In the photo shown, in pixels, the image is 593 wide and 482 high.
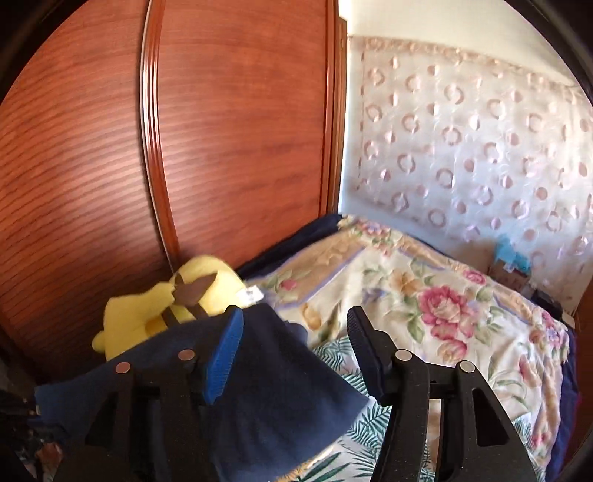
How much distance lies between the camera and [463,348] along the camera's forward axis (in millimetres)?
505

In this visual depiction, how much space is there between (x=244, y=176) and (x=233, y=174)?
0.04 meters

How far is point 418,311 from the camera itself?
2.081ft

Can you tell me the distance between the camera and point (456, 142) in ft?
3.40

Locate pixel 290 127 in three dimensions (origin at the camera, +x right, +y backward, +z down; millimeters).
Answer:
(-21, -767, -468)

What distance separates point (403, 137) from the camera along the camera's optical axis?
127.3 centimetres

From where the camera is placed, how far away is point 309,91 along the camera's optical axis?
0.74 meters

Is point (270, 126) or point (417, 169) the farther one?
point (417, 169)

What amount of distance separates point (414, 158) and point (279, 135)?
1024 millimetres

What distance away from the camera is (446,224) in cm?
130.4

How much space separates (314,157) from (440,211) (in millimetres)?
970

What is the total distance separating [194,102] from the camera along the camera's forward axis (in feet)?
1.59

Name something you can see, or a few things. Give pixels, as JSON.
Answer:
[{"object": "floral quilt", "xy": [426, 296]}, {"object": "patterned curtain", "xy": [481, 148]}]

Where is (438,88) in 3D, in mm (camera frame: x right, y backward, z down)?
(879, -934, -1018)

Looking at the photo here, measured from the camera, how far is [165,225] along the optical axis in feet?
1.91

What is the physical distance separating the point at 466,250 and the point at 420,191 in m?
0.51

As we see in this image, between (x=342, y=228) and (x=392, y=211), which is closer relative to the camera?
(x=342, y=228)

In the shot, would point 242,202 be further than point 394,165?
No
